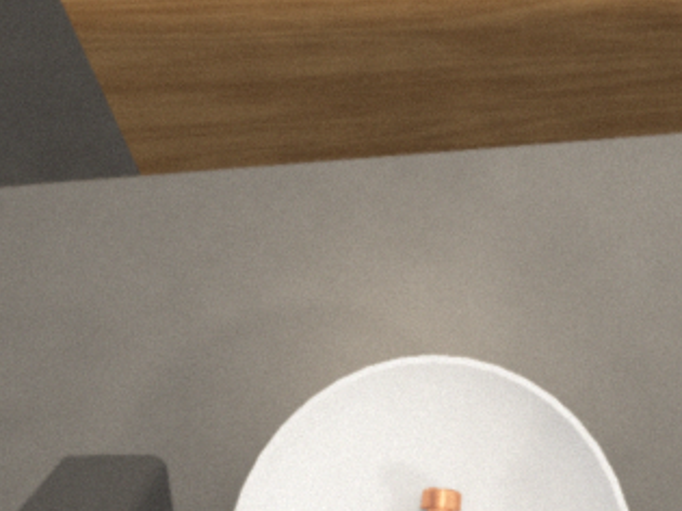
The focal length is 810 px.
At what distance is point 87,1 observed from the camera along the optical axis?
29.93 inches

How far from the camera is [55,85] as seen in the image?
140.3cm

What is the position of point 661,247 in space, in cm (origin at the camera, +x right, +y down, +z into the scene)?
(17.9, -0.4, 43.4)

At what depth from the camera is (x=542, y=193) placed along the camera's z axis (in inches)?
17.58

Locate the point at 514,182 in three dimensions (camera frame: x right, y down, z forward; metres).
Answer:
(0.097, -0.041, 0.449)

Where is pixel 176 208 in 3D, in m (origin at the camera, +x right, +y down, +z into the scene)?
(-0.083, -0.025, 0.442)

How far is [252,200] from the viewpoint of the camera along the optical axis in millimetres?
444

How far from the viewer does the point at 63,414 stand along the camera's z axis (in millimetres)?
402

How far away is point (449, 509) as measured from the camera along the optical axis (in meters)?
0.366

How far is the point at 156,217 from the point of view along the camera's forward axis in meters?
0.440

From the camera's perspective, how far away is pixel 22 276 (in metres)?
0.428

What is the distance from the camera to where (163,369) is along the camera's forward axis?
410 mm
